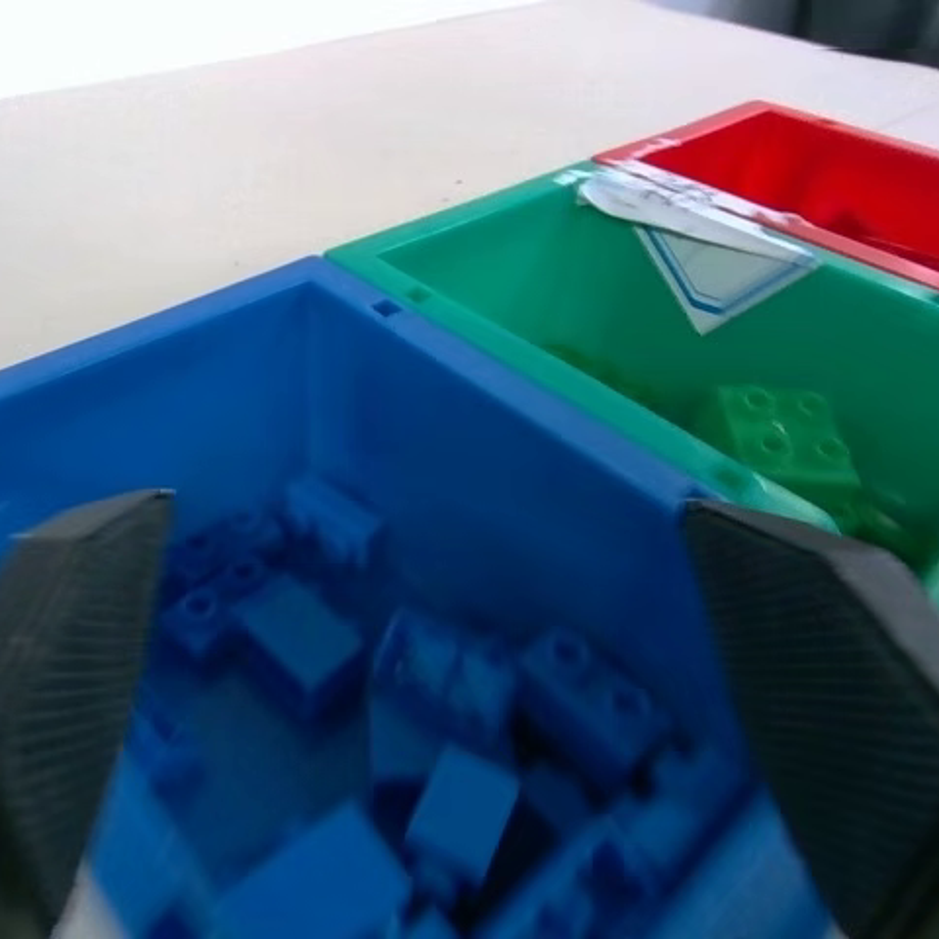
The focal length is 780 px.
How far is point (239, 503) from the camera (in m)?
0.23
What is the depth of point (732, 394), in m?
0.23
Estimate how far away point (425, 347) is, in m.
0.18
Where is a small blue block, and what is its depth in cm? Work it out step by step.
Location: (466, 803)
Opposite edges: (441, 861), (487, 761)
Apparent size = sqrt((487 - 441)**2 + (861 - 761)**2) = 110 px
Actual size ~ 2.2 cm
Distance from the camera = focal length * actual size / apparent size = 780 * 2.2 / 110 = 15.6 cm
